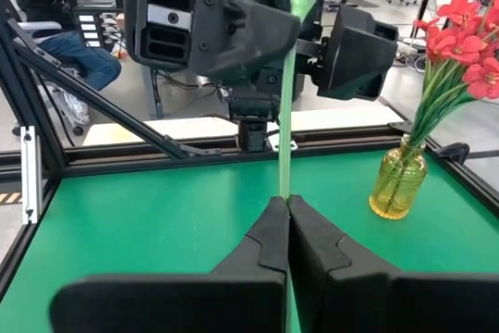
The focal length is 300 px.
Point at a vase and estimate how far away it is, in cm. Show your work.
Location: (404, 166)
Endpoints: (380, 169), (419, 187)
Size in pixels = √((419 − 380)² + (187 − 169)²) = 43 px
True size ≈ 6.2 cm
Depth = focal length × true size ÷ size in pixels = 300 × 6.2 ÷ 43 = 43.3 cm
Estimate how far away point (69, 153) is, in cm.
58.0
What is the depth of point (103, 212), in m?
0.483
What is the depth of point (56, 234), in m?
0.445
